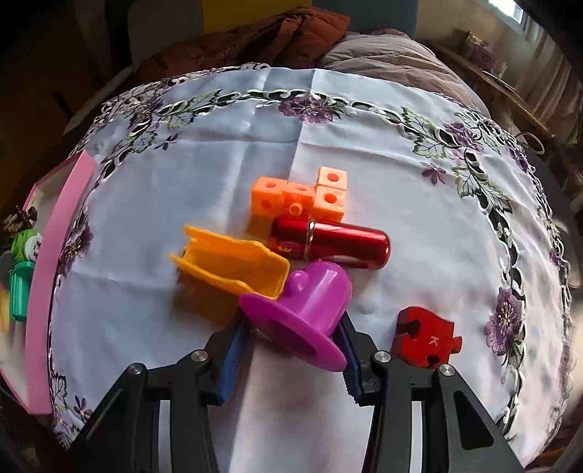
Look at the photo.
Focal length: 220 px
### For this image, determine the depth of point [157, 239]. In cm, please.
14.6

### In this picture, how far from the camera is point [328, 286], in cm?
9.8

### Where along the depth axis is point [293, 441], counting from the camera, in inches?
3.7

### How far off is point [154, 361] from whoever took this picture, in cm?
11.2

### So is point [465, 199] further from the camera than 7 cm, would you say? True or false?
True.

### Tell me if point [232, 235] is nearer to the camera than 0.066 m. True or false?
False.

